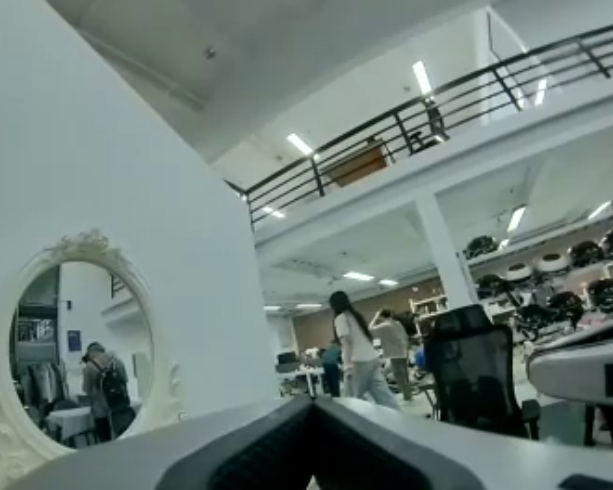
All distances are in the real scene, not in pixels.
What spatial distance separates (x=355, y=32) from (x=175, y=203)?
4.223 metres

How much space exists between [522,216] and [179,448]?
5084mm

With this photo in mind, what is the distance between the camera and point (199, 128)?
5.020m

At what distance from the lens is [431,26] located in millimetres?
3469

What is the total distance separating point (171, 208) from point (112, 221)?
0.298m

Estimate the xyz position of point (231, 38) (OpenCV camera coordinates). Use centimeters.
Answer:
(-115.9, -327.8, 382.3)

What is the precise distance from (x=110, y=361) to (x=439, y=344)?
1630 mm

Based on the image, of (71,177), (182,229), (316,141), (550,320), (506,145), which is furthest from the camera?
(316,141)

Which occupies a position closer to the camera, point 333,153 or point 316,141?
point 333,153

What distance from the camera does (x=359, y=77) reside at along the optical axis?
435.9 cm

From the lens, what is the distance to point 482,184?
2897 mm

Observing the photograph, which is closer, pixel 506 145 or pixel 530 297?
pixel 530 297

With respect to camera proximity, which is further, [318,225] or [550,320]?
[318,225]

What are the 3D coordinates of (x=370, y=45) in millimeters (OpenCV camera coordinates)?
(984, -3090, 3817)

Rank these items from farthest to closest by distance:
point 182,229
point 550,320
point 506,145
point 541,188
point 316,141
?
point 316,141
point 541,188
point 506,145
point 550,320
point 182,229

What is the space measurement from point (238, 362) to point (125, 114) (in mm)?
1203

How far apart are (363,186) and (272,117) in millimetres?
2433

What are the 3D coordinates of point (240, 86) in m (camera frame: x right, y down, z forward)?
(-1.124, -2.763, 4.473)

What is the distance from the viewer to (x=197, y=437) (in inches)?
2.62

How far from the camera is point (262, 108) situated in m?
4.583

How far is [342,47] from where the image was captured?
12.778ft

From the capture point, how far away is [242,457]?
6.0cm

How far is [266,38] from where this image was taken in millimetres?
3911
